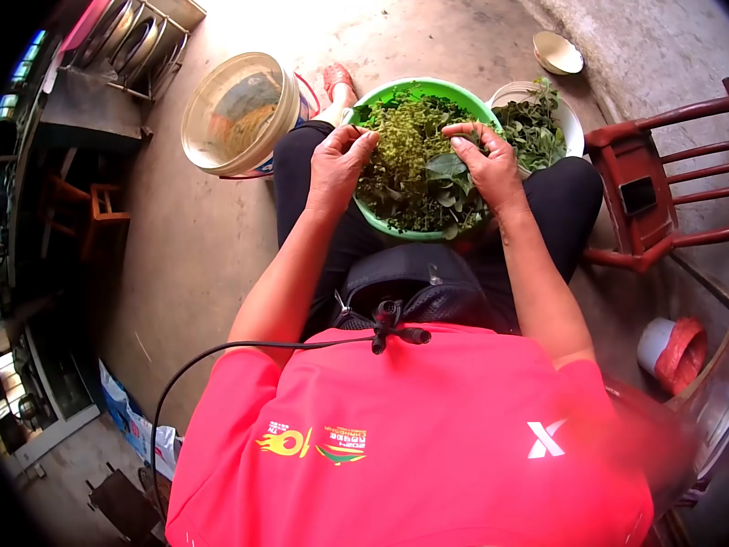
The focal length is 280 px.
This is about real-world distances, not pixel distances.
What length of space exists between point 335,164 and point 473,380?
0.280 meters

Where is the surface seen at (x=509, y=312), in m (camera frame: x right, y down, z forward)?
(0.203, 0.055, 0.352)

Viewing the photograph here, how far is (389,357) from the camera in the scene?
230mm

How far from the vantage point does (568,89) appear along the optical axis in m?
0.627

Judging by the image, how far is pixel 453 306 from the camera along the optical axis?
0.926ft

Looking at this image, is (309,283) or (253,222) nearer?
(309,283)

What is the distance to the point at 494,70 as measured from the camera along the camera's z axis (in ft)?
2.194

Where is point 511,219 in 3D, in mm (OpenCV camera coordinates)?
(175, -66, 297)

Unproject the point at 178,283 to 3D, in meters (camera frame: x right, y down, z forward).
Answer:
(-0.738, 0.035, 0.926)

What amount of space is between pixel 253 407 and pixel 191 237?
0.932 m

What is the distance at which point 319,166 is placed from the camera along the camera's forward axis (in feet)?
1.078

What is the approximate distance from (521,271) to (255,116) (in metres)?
0.849

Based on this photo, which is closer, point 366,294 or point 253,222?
point 366,294

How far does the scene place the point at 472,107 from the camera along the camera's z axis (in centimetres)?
47.2

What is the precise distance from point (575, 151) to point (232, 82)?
89.0 cm

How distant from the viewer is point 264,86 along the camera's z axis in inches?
24.74

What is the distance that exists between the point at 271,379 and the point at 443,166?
314 mm

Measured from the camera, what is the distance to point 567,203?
308mm

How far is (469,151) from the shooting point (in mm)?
299

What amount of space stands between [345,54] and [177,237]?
901mm
